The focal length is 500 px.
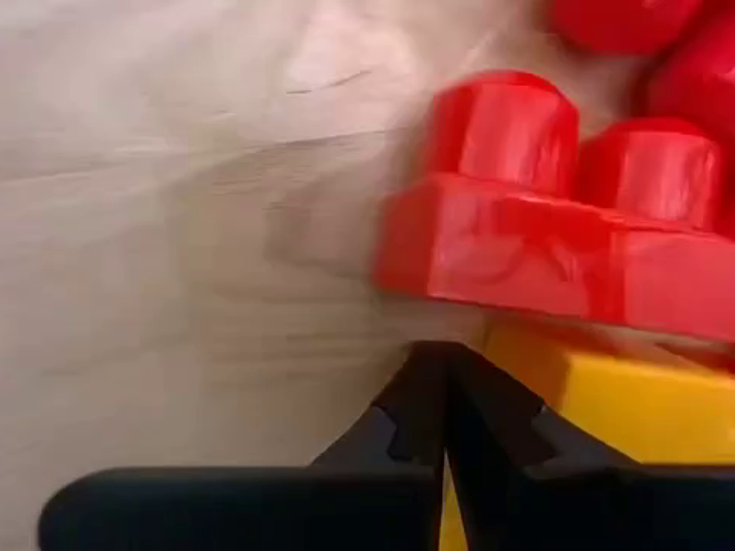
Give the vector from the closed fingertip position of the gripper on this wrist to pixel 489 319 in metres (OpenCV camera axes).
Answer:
(0.014, -0.010, 0.008)

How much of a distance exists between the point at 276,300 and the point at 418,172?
4.1 centimetres

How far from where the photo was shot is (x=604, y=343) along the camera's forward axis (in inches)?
4.01

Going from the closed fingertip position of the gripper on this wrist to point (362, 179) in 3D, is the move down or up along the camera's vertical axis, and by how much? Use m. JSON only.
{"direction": "up", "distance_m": 0.040}

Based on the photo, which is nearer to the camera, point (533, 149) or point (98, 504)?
point (98, 504)

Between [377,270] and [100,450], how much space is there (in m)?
0.07

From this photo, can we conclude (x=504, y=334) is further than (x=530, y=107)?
Yes

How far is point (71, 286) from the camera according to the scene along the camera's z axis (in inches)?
3.88

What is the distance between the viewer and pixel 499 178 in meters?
0.09

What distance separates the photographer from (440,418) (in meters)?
0.07

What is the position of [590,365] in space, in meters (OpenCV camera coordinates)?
(0.041, 0.016, 0.089)

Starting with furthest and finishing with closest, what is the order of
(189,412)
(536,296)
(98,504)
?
(189,412) → (536,296) → (98,504)

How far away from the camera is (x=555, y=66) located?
0.11 m

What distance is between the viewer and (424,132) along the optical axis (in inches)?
4.18

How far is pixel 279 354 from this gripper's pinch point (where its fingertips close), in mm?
34

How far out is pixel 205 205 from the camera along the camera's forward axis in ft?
0.33

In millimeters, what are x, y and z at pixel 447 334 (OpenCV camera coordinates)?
(19, 14, 116)

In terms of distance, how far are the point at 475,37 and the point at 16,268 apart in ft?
0.34

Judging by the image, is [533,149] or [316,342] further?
[316,342]

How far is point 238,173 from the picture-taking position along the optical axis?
3.97 inches

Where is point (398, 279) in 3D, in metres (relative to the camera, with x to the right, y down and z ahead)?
(0.006, 0.001, 0.096)

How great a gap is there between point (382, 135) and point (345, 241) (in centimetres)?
2.4

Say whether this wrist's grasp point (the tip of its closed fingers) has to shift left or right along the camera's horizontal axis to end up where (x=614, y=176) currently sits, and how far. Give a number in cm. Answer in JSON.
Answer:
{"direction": "right", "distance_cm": 3.3}

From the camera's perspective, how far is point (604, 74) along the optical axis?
0.371 ft

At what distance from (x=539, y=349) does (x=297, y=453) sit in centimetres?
6.0

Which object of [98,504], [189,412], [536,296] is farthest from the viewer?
[189,412]

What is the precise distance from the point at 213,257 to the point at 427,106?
5.5 centimetres
